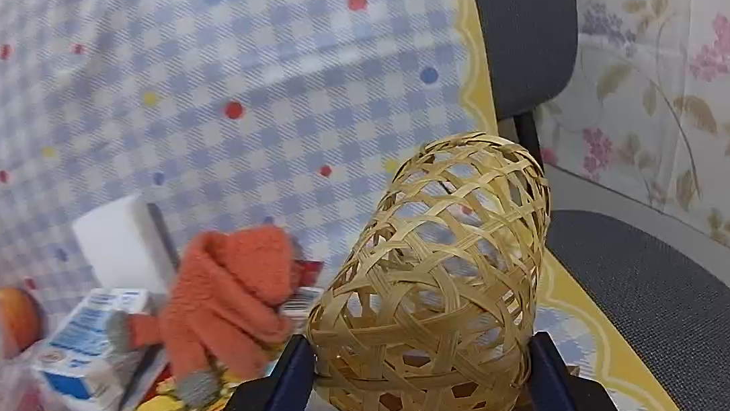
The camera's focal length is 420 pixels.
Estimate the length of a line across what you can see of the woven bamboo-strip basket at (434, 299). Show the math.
Real size ≈ 5.9 cm
Edge pixels: (338, 273), (538, 302)
Size in the image = √((538 − 338)² + (302 − 273)²) = 202 px
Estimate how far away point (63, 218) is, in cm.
26.5
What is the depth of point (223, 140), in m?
0.299
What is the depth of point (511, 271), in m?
0.114
